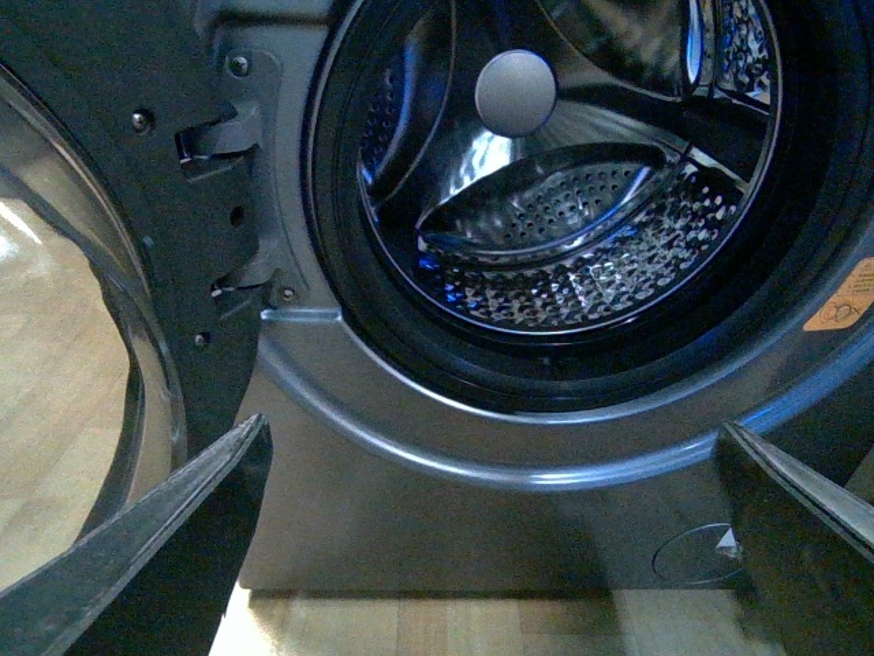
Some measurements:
Q: To get the tool pointing straight at the hinge near (226,137), which way do I go and by how much (cm)? Return JSON. Positive means right and up.
A: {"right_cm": -12.9, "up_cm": 1.1}
Q: How much reach is still needed along the approach axis to get level with the hinge near (226,137) (cm)? Return JSON.
A: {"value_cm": 24.3}
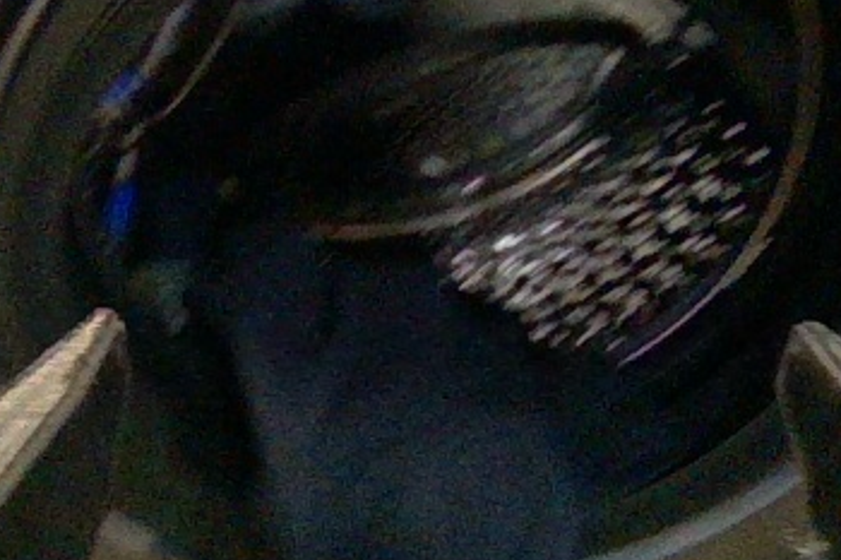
Q: How much reach is still needed along the approach axis to get level with the garment near (402,522) (cm)? Return JSON.
A: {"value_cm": 22.1}
